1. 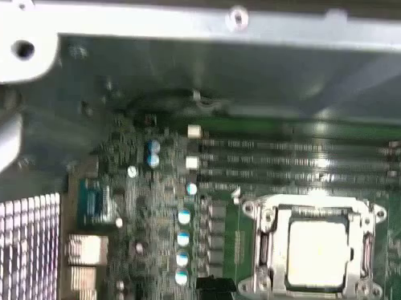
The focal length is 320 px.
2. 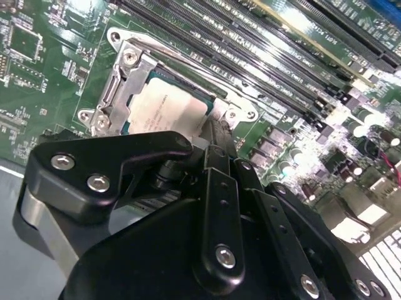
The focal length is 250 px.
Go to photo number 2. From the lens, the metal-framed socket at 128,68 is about 145 mm away.
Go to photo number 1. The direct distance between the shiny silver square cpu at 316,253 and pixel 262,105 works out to 108 mm.
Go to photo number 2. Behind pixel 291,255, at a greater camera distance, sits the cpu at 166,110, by 82 mm.
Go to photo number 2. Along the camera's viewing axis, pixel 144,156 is 92 mm out.
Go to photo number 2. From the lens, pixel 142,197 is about 103 mm away.
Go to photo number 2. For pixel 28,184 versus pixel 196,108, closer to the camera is pixel 28,184.
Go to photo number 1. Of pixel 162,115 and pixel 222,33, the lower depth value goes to pixel 222,33.
